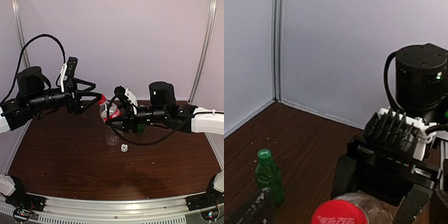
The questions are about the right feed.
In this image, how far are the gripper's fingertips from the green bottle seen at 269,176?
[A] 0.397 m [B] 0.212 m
[A]
